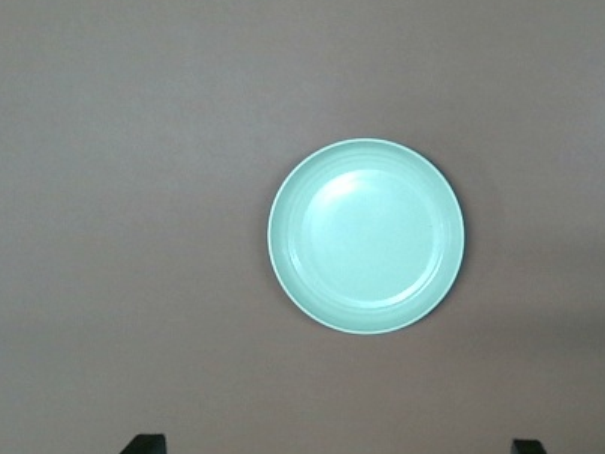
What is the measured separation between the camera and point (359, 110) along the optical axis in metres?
0.60

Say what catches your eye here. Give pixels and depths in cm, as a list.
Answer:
- pale mint green round plate (364,235): 60.7 cm

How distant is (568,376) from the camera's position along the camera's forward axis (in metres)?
0.58

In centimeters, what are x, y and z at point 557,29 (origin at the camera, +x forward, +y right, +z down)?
(55.9, 25.5, -19.8)

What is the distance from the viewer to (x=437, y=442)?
2.024 ft

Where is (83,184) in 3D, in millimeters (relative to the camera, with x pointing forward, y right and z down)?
(660, -232, -45)

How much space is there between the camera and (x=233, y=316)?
2.114 ft

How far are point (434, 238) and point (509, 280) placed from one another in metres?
0.09

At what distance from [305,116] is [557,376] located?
0.38 meters

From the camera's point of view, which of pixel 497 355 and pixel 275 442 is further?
pixel 275 442

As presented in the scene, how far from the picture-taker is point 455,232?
57.4 cm

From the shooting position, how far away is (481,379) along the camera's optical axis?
60.2 cm

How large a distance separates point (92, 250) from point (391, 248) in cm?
32.6

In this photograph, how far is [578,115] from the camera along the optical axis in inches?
22.13

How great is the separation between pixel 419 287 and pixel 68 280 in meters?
0.39

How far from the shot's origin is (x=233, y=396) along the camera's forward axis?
65.3 cm

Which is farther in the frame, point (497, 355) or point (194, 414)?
point (194, 414)
